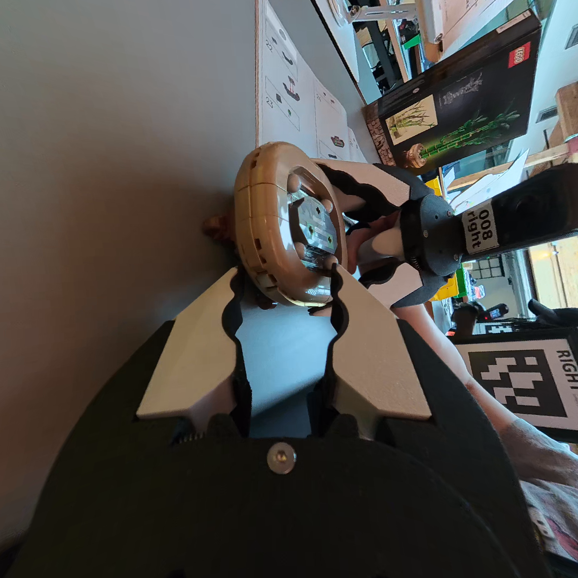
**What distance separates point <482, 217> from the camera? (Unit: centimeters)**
about 19.9 centimeters

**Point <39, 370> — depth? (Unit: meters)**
about 0.083 meters

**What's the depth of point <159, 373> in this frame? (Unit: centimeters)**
about 7.2 centimeters

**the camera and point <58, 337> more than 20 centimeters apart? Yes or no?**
no

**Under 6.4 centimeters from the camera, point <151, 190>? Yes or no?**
no

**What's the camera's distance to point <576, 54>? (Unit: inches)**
about 163.6 inches

